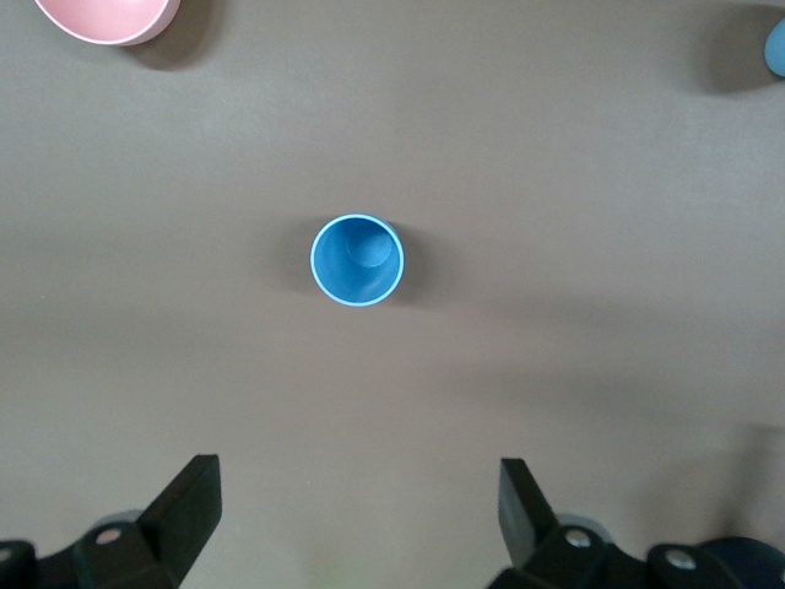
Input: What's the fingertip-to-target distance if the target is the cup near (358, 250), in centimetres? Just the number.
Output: 35.4
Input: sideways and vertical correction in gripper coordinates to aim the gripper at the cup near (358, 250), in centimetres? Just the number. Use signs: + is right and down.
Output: (-2.5, -6.8)
